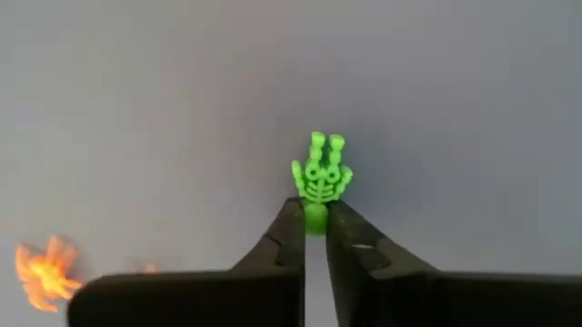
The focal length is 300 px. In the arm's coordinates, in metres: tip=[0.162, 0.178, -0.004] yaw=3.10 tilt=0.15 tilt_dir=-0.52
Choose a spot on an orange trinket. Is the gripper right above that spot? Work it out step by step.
Orange trinket: at (44, 271)
Spot straight below the gripper: (319, 202)
Gap right in the picture ~ -0.131 m
Gap up in the picture ~ -0.042 m
Picture right, in the arm's axes = (cos(yaw), sin(yaw)) = (cos(3.10), sin(3.10)) = (-0.999, 0.042)
Picture up, in the arm's axes = (-sin(yaw), cos(yaw)) = (-0.042, -0.999)
Move = gap right * picture right + gap up * picture up = -0.131 * (-0.999, 0.042) + (-0.042) * (-0.042, -0.999) = (0.133, 0.036) m
New position = tip + move = (0.162, 0.178) + (0.133, 0.036) = (0.295, 0.214) m
Distance to move = sqrt(0.133**2 + 0.036**2) = 0.138 m
Lined up (within 0.02 m)? 0.138 >= 0.02, so no
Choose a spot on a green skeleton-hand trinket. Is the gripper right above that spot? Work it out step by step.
Green skeleton-hand trinket: at (320, 182)
Spot straight below the gripper: (319, 202)
Gap right in the picture ~ 0.000 m
Gap up in the picture ~ 0.014 m
Picture right, in the arm's axes = (cos(yaw), sin(yaw)) = (cos(3.10), sin(3.10)) = (-0.999, 0.042)
Picture up, in the arm's axes = (-sin(yaw), cos(yaw)) = (-0.042, -0.999)
Move = gap right * picture right + gap up * picture up = 0.000 * (-0.999, 0.042) + 0.014 * (-0.042, -0.999) = (-0.001, -0.014) m
New position = tip + move = (0.162, 0.178) + (-0.001, -0.014) = (0.161, 0.164) m
Distance to move = sqrt((-0.001)**2 + (-0.014)**2) = 0.014 m
Lined up (within 0.02 m)? 0.014 < 0.02, so yes
